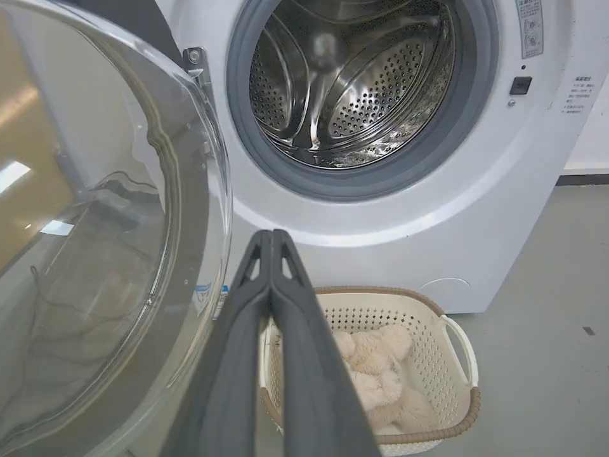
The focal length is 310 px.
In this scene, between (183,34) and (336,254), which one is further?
(336,254)

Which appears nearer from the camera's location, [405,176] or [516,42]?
[516,42]

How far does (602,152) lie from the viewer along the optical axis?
41.01 inches

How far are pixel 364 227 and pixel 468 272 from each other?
0.744 ft

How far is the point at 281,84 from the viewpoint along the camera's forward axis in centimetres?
74.8

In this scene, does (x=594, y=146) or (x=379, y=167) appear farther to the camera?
(x=594, y=146)

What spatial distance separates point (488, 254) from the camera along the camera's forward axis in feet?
1.881

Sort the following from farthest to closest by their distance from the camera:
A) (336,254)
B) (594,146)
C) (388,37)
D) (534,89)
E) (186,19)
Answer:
(594,146)
(388,37)
(336,254)
(534,89)
(186,19)

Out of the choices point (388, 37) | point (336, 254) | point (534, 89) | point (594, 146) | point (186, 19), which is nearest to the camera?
point (186, 19)

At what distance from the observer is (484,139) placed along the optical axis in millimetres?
457

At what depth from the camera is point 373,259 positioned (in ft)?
1.855

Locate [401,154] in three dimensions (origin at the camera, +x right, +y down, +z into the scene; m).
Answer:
(0.153, -0.116, 0.501)

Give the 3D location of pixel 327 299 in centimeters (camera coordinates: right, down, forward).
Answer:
(4.0, 13.2, 58.1)

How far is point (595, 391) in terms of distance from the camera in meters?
0.582

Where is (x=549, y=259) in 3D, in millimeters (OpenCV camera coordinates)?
(642, 81, 852)

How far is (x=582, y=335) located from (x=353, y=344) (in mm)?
529

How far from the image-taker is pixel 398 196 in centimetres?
50.7

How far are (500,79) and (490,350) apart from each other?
516 mm

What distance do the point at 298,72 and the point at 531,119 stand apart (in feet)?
1.614

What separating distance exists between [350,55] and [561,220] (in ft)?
2.650

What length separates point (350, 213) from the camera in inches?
20.59

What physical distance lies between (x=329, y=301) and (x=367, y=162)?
25.9 centimetres

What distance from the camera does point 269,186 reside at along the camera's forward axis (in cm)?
48.8
